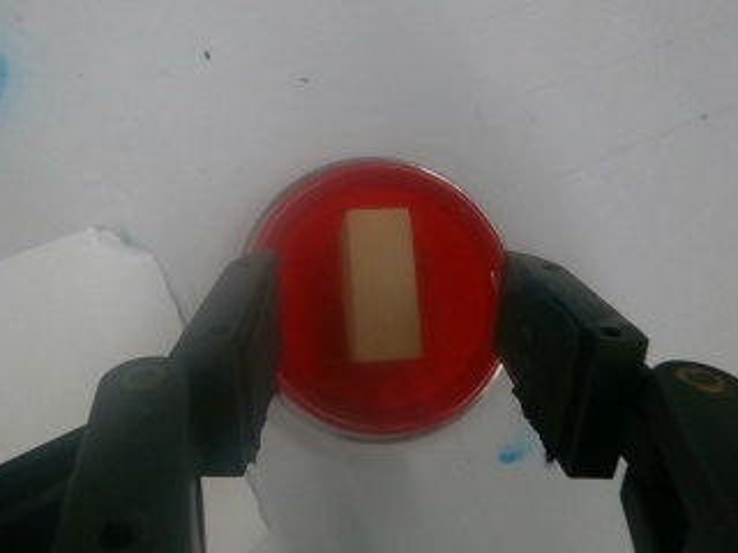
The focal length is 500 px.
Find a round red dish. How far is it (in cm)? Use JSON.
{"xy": [393, 397], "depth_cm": 13.6}
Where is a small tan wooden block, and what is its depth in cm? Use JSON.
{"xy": [381, 316], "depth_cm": 11.6}
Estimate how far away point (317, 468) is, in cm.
14.4
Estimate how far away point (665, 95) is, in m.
0.179
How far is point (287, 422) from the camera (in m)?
0.145
